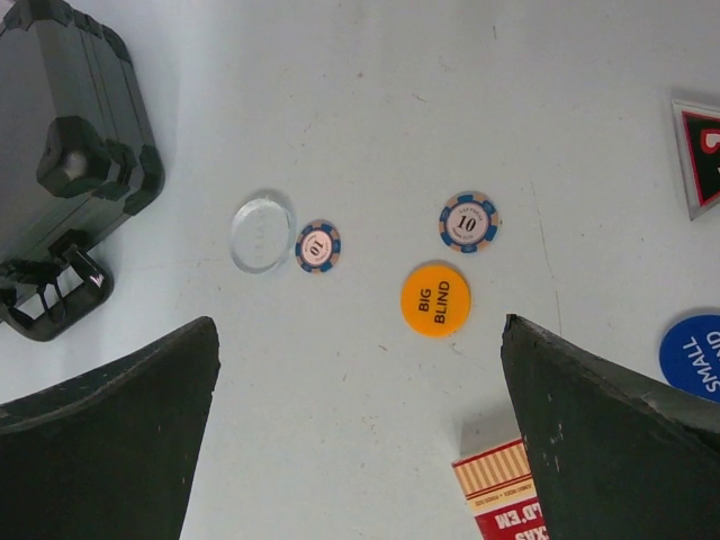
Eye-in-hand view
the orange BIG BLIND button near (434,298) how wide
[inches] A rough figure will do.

Maybe 2in.

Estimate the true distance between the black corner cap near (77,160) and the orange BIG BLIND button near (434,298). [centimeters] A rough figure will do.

31cm or so.

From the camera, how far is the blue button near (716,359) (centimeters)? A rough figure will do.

26cm from the camera.

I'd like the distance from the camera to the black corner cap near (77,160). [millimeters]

Close to 389mm.

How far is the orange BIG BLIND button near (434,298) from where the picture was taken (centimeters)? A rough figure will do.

Somewhere near 33cm.

